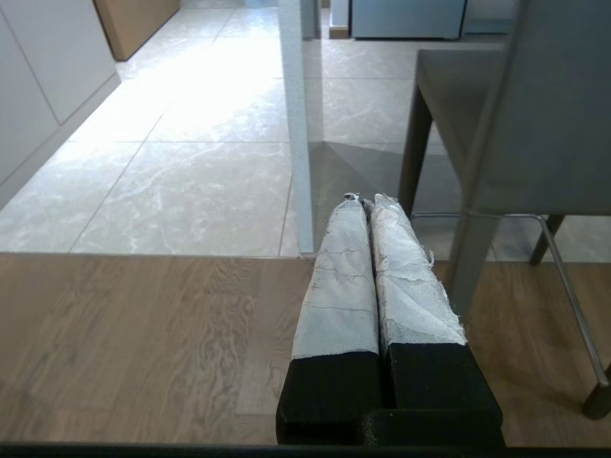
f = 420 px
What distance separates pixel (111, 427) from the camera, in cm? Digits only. 88.2
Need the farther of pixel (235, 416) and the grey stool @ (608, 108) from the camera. pixel (235, 416)
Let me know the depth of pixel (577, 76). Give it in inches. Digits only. 14.5
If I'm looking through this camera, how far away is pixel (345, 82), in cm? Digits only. 200.5
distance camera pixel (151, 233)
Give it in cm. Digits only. 129.8
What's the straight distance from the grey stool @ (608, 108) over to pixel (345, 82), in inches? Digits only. 68.1
